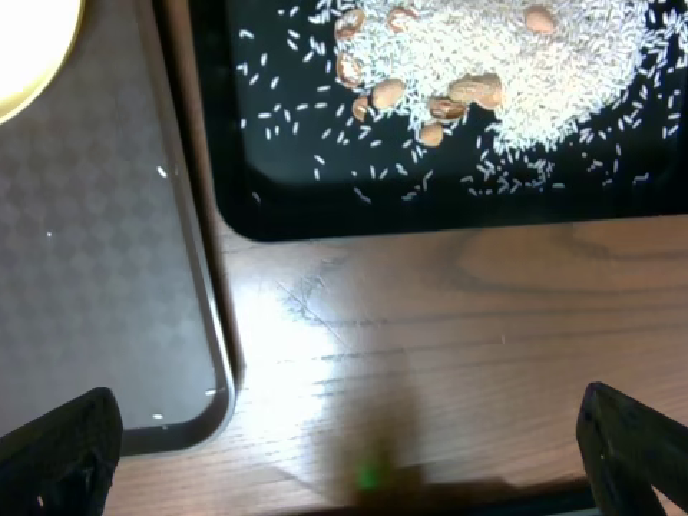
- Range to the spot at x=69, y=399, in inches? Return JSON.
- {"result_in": 12.1}
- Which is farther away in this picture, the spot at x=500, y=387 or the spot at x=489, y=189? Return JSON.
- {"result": "spot at x=500, y=387"}
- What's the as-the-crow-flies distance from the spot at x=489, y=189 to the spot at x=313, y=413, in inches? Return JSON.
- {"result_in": 7.4}
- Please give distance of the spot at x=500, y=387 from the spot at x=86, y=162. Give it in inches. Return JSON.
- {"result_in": 11.7}
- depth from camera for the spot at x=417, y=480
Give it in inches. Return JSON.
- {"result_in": 13.3}
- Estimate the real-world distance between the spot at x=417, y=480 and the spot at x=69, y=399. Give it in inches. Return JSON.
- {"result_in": 9.8}
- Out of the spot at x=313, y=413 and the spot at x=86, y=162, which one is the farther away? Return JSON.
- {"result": "spot at x=313, y=413"}
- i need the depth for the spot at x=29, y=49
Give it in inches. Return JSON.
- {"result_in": 9.6}
